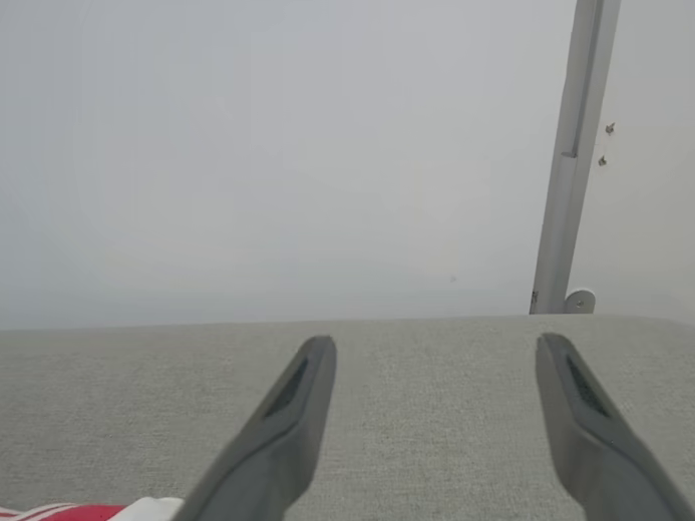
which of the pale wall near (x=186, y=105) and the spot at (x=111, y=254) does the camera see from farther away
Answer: Probably the spot at (x=111, y=254).
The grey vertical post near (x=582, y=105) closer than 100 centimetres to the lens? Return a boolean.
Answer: true
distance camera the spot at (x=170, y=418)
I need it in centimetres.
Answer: About 33.8 centimetres.
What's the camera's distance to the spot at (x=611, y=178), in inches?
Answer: Somewhere near 23.2 inches.
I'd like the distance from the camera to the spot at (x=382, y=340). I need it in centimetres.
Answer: 40.6 centimetres or so.
